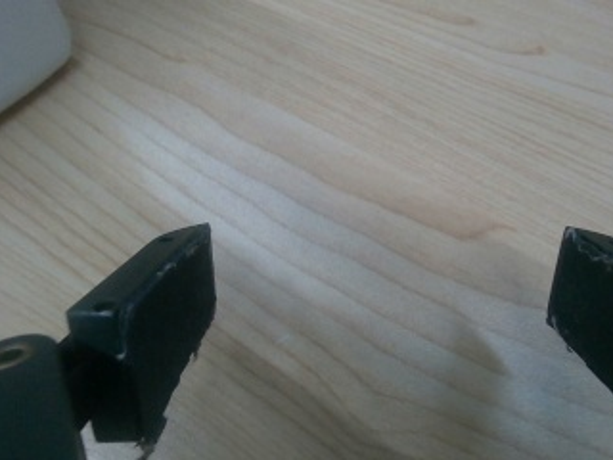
Operator: Which is nearer to the camera, would you say: the point at x=378, y=405 or the point at x=464, y=244?
Robot: the point at x=378, y=405
Operator: Is the distance from the camera to the point at x=328, y=393 greater than the distance to the point at x=10, y=127? (Y/N)
Robot: N
Operator: How much distance separates the camera from the point at x=119, y=20?
Robot: 17.8 centimetres
Operator: Where along the depth axis is the point at x=56, y=117, counting from the camera?
Robot: 15.1 centimetres
Operator: I need the actual distance from the point at x=119, y=20 to the point at x=378, y=405, not the on-screen one.
Robot: 17.8 centimetres
Operator: Say whether the point at x=188, y=29 is located less than 14 centimetres from the camera that shot this. (Y/N)
Robot: N
